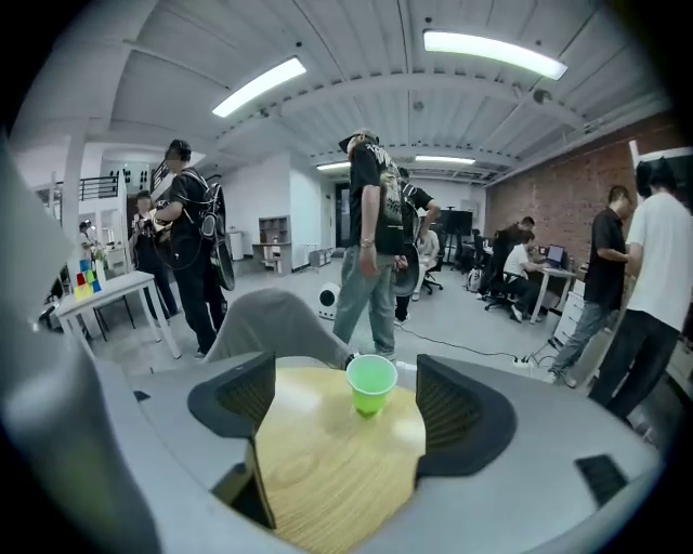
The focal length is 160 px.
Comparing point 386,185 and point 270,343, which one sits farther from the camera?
point 386,185

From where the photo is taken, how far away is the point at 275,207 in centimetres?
351.4

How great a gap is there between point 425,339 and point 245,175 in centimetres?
514.8

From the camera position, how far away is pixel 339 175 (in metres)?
4.658

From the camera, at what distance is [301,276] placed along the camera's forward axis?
351.8 cm

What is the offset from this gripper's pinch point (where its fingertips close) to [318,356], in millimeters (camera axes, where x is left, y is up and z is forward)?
(82, -234, 429)

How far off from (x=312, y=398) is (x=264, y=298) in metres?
0.395

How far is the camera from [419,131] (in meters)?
2.297

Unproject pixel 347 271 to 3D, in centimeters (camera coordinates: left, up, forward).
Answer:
(-1.6, 2.3, 92.0)

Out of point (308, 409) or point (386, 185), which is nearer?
point (308, 409)

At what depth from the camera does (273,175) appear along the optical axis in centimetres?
333.4

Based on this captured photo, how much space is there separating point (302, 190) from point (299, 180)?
0.927ft

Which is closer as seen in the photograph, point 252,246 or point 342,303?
point 342,303

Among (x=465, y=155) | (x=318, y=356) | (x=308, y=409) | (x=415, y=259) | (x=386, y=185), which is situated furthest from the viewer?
(x=465, y=155)

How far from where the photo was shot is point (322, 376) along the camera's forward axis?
29.4cm

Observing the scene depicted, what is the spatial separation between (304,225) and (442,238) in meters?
3.178

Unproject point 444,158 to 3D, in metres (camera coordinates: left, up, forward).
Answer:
(-2.020, 2.354, 2.566)

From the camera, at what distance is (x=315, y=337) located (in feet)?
1.786

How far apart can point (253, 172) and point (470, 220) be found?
610.0 centimetres

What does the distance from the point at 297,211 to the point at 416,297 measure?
3202mm

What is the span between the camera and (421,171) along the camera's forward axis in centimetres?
394.8

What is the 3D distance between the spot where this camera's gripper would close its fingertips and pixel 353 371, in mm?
166

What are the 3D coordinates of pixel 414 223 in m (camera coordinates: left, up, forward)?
(-0.600, 0.444, 1.302)

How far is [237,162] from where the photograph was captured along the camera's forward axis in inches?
128.93

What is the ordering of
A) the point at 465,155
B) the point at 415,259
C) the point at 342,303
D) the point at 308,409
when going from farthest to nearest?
the point at 465,155
the point at 415,259
the point at 342,303
the point at 308,409

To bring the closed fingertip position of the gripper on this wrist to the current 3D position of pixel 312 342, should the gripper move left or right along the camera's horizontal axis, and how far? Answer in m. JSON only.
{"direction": "left", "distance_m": 0.105}

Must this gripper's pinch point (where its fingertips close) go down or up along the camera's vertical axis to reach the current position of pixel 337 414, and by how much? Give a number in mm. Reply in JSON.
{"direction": "down", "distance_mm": 172}
